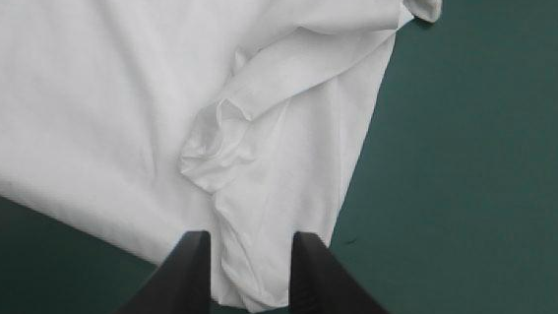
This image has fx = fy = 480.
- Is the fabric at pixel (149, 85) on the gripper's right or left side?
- left
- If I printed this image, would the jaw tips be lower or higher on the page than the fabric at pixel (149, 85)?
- lower
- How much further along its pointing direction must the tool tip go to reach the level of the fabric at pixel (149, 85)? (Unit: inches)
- 8.2 inches
